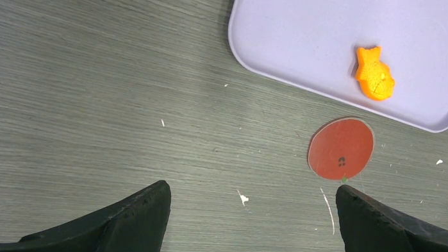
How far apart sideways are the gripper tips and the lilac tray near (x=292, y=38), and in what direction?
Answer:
right by 0.038 m
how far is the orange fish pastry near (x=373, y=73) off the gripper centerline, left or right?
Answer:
right by 0.124 m
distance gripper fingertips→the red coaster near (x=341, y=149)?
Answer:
roughly 0.208 m
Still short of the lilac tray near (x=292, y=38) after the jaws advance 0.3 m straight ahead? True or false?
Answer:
false
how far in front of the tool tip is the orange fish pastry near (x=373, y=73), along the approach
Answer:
roughly 0.166 m
